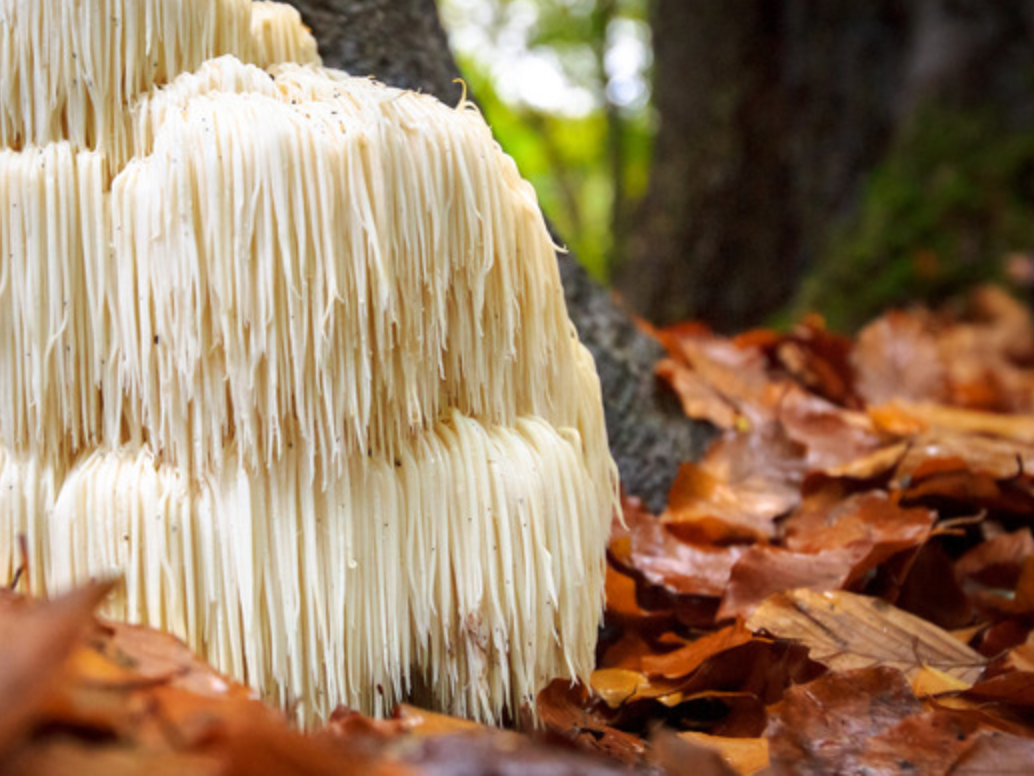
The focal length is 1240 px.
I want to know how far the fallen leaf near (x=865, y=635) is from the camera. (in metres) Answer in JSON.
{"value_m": 0.409}

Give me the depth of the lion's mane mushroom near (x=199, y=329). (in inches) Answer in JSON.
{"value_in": 12.6}

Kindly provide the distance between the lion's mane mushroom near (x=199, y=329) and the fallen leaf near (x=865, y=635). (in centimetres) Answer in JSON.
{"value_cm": 24.5}

